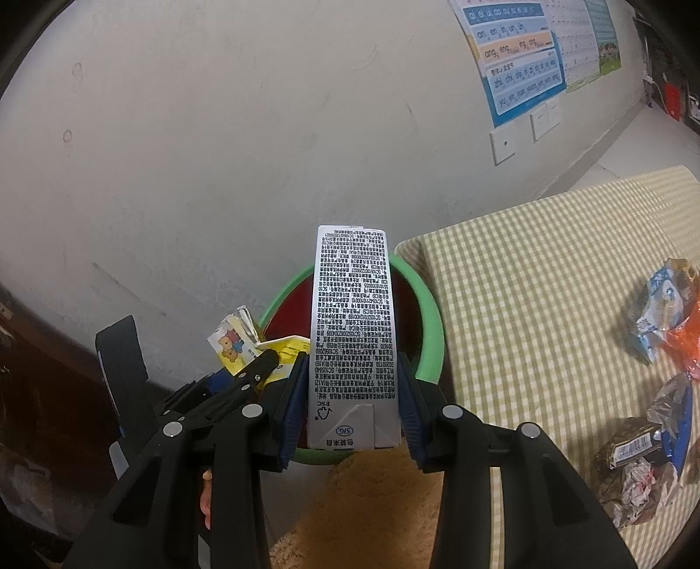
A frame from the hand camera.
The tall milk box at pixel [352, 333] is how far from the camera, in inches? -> 4.7in
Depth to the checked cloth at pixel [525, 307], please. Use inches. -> 8.6in
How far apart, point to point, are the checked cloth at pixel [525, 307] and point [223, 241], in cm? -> 44.1cm
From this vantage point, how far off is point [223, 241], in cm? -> 41.4cm
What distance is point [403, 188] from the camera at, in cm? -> 48.4cm
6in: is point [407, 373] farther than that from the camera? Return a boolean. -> False
